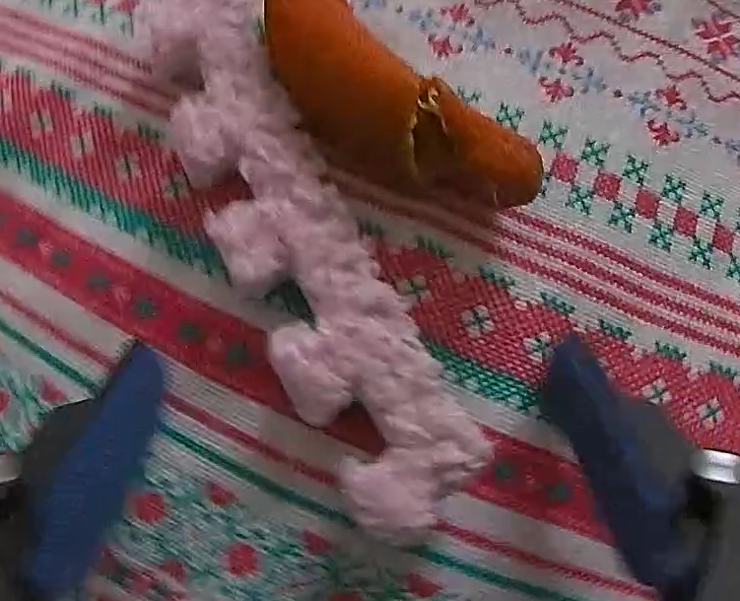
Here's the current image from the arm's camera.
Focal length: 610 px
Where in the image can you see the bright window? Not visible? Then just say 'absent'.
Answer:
absent
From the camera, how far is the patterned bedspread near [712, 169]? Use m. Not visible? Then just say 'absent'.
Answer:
0.131
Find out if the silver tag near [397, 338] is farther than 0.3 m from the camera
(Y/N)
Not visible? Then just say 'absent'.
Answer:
absent
